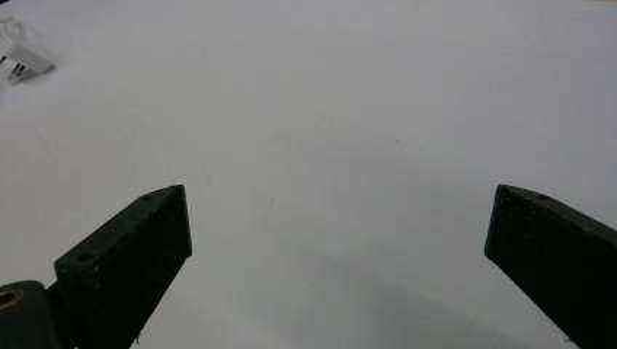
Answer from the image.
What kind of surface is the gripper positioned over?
A plain, flat white surface

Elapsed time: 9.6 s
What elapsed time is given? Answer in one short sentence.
The elapsed time is 9.6 s.

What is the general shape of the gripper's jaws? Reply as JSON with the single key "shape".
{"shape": "blocky"}

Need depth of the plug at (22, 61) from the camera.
Around 28.8 centimeters.

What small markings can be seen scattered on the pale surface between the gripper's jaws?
A few tiny dark specks

